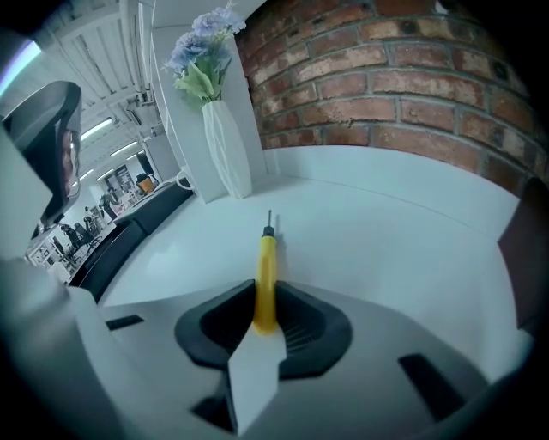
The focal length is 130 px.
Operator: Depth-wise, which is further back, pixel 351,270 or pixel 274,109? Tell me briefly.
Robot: Probably pixel 274,109.
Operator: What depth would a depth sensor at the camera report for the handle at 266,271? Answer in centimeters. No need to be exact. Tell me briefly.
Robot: About 11 cm.
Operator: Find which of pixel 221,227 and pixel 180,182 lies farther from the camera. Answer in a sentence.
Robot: Pixel 180,182 is farther.
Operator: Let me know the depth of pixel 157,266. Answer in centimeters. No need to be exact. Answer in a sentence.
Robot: I'd estimate 17 cm.
